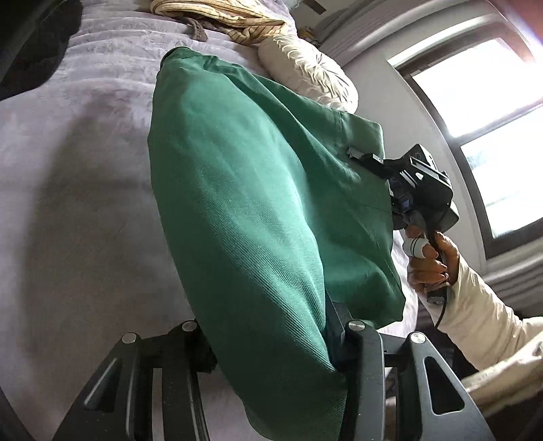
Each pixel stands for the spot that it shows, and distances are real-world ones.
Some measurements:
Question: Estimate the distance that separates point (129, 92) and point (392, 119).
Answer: 52.9 inches.

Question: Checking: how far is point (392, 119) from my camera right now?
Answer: 39.6 inches.

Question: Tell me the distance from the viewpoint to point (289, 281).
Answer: 3.0 inches.

